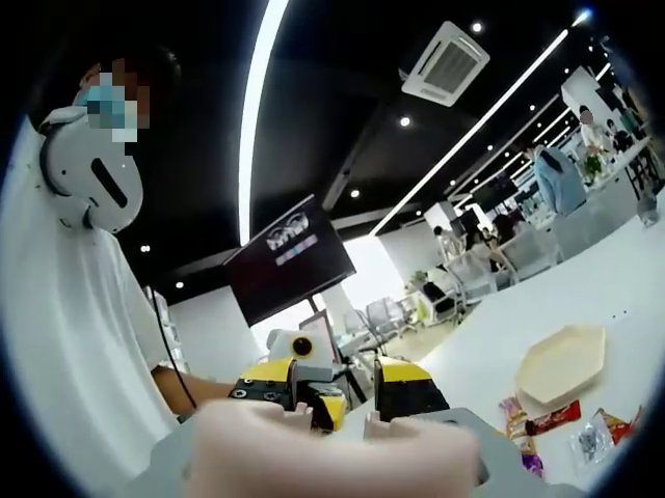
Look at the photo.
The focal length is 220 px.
1. Not the length, the width: how wide is the dark monitor @ (296, 258)?
Somewhere near 34.4 centimeters.
2. The dark monitor @ (296, 258) is how far from the camera?
The dark monitor @ (296, 258) sits about 87.0 centimeters away.
